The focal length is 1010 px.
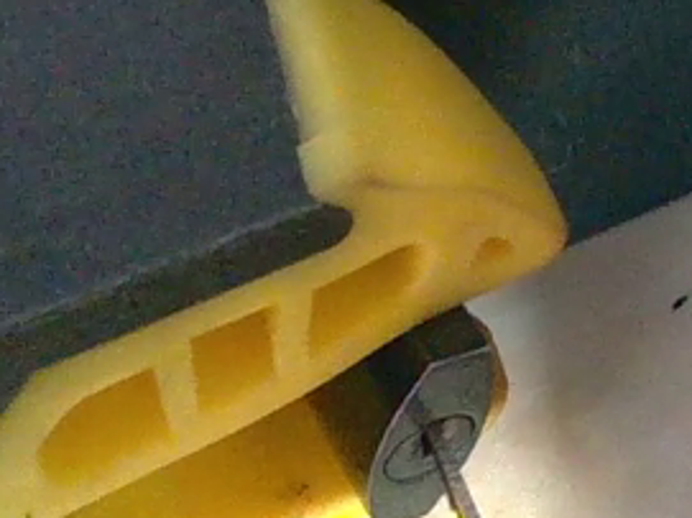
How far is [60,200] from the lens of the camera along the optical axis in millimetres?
79

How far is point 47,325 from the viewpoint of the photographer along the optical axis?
7.2 centimetres

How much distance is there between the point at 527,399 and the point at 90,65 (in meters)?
0.08

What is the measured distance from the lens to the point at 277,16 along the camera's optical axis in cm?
9.5

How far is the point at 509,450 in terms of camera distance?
5.43 inches

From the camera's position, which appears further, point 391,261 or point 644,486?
point 644,486

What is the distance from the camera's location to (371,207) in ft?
0.28

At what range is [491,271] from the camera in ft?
0.34

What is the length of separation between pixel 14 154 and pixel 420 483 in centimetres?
6.0

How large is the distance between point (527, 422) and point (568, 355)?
1.1 cm

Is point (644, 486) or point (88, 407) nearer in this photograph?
point (88, 407)

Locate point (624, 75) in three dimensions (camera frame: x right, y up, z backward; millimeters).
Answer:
(32, 22, -115)

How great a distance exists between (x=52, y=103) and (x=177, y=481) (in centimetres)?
4.4

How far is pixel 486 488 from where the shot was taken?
0.14 m

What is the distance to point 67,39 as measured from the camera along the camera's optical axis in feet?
0.29

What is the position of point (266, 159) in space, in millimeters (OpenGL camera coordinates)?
(-6, 8, -84)

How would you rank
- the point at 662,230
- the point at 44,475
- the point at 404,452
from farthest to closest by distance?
the point at 662,230
the point at 404,452
the point at 44,475

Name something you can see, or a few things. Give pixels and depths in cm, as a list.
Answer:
- padlock (427, 435): 11.2 cm
